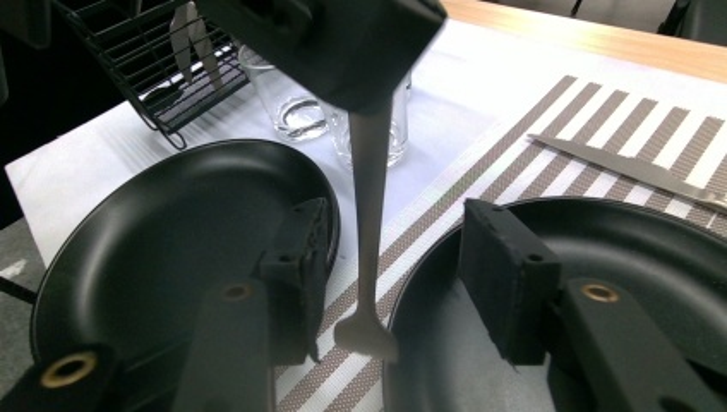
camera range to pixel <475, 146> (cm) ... 31.7
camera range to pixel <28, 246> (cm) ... 134.0
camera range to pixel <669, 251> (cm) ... 21.1
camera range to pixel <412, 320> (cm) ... 21.0
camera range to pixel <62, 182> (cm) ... 39.3
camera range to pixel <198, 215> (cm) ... 29.8
